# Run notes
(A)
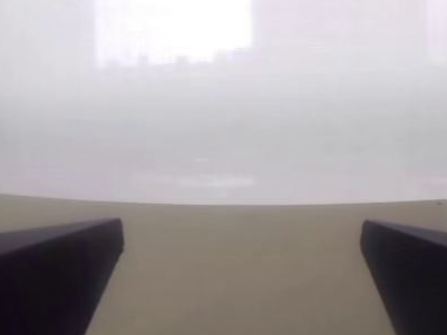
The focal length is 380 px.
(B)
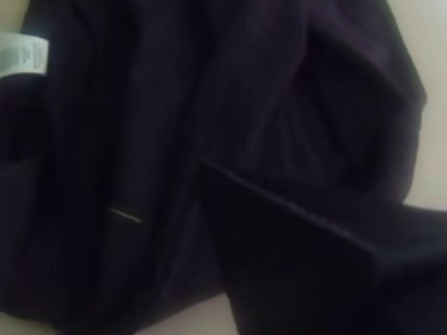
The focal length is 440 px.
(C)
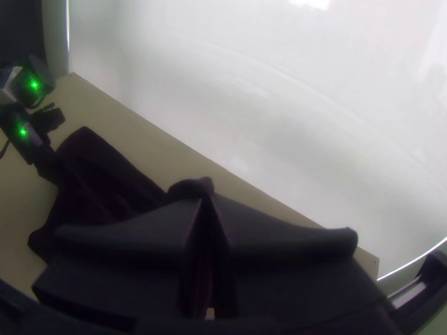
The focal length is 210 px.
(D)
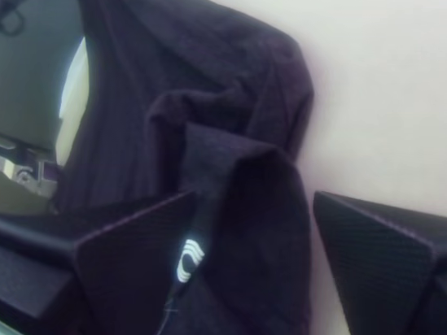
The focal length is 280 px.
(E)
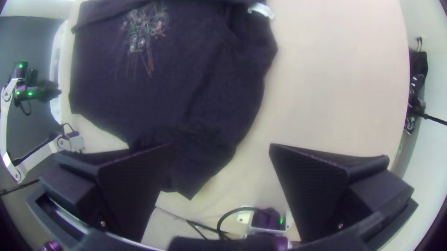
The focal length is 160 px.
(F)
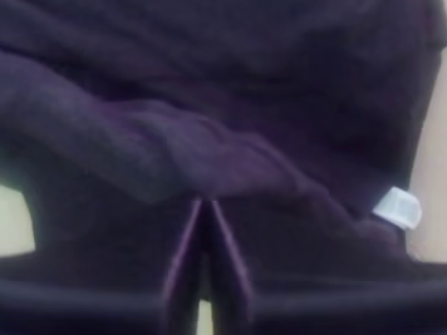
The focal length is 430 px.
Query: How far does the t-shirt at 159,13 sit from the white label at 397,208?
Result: ~15.4 cm
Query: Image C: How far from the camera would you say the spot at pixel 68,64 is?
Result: ~87.9 cm
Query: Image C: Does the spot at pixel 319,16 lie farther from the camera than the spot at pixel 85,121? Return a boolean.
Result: false
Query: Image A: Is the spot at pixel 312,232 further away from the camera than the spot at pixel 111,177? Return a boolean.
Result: false
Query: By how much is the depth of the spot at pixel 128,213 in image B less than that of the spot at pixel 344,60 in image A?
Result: 44.7 cm
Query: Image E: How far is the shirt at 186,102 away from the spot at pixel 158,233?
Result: ~47.6 cm
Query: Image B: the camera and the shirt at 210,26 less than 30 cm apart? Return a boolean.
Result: true
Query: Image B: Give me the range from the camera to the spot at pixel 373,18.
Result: ~27.6 cm
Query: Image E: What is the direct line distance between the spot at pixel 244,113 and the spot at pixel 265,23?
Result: ~14.2 cm
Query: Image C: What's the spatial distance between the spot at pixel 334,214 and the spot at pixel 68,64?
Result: ~146.0 cm
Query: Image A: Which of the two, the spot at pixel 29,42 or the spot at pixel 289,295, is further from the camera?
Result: the spot at pixel 29,42
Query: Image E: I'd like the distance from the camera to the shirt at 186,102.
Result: ~26.3 cm
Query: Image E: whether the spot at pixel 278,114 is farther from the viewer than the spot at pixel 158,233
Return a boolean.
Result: false
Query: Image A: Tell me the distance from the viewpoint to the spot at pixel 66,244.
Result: ~7.8 cm
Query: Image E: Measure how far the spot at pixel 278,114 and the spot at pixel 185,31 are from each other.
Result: ~20.7 cm
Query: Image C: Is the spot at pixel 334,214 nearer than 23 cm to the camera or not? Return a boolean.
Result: false
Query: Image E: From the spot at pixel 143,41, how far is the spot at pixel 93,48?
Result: ~24.6 cm
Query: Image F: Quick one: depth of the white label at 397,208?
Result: ~20.5 cm
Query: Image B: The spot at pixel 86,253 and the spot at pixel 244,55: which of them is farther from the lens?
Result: the spot at pixel 244,55
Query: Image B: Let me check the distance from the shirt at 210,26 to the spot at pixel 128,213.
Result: ~10.3 cm
